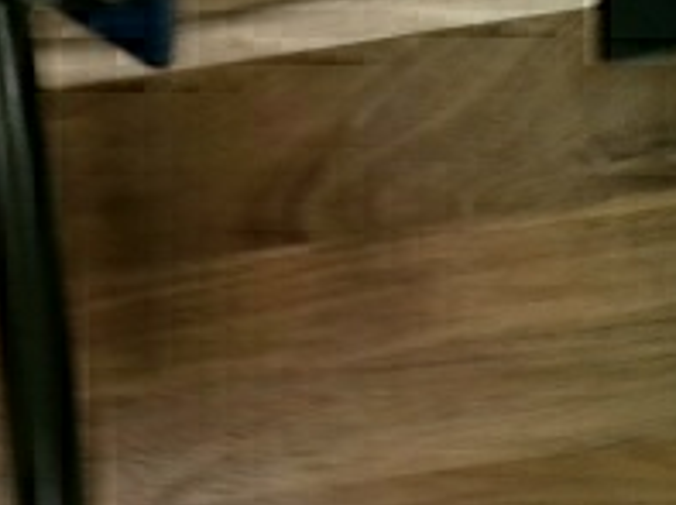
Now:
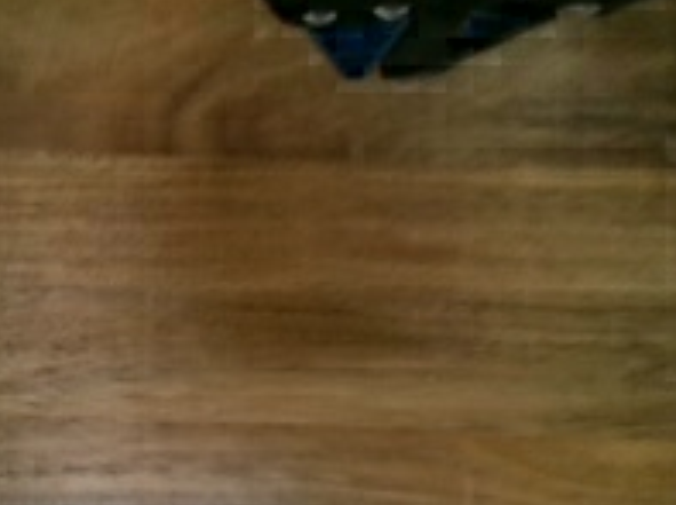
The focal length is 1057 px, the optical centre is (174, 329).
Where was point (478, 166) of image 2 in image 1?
[576, 205]
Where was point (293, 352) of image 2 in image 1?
[445, 402]
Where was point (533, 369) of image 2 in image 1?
[662, 380]
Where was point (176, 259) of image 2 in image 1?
[323, 336]
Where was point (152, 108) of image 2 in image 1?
[273, 202]
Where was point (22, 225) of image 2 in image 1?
[177, 328]
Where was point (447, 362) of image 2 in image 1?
[585, 387]
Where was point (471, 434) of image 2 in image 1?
[619, 448]
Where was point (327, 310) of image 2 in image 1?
[468, 359]
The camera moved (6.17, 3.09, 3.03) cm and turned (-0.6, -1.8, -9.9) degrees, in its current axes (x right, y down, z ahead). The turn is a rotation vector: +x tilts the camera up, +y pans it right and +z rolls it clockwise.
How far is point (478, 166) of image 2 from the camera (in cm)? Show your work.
In image 1: (576, 205)
Lens distortion: small
With the camera's turn undone = (576, 205) rotated by (0.6, 1.8, 9.9) degrees = (631, 267)
Parallax in x = 631 − 478 = 153 px
Pixels from centre = 631 − 174 = 457 px
Depth = (focal length × move right − pixels from centre × move ahead) ÷ parallax = (1057 × 6.17 − 457 × 3.03) ÷ 153 = (6521.69 − 1384.71) ÷ 153 = 5136.98 ÷ 153 = 33.6 cm
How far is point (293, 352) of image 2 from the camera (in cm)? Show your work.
In image 1: (445, 402)
Lens distortion: small
With the camera's turn undone = (445, 402) rotated by (0.6, 1.8, 9.9) degrees = (464, 440)
Parallax in x = 464 − 293 = 171 px
Pixels from centre = 464 − 174 = 290 px
Depth = (focal length × move right − pixels from centre × move ahead) ÷ parallax = (1057 × 6.17 − 290 × 3.03) ÷ 171 = (6521.69 − 878.7) ÷ 171 = 5642.99 ÷ 171 = 33.0 cm
